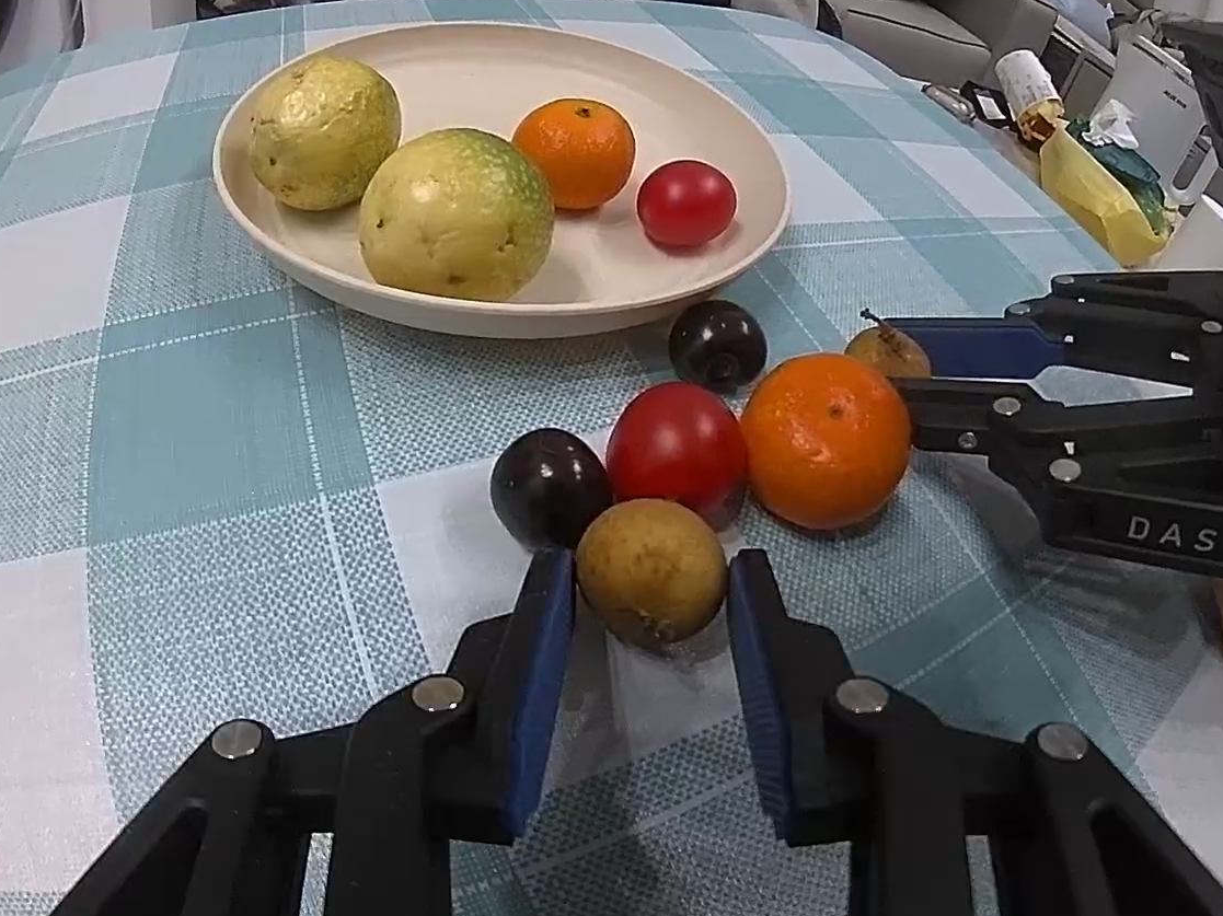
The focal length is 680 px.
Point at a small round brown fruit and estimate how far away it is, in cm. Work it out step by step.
Location: (653, 588)
Endpoints: (603, 513), (703, 629)
Size in pixels = √((703 − 603)² + (629 − 513)²) = 153 px
Real size ≈ 2.8 cm
Depth = focal length × real size ÷ size in pixels = 680 × 2.8 ÷ 153 = 12.4 cm
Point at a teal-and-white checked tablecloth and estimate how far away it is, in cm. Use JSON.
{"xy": [122, 418], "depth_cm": 13.2}
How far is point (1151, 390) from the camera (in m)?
0.26
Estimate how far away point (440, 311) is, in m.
0.14
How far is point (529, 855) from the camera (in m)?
0.10
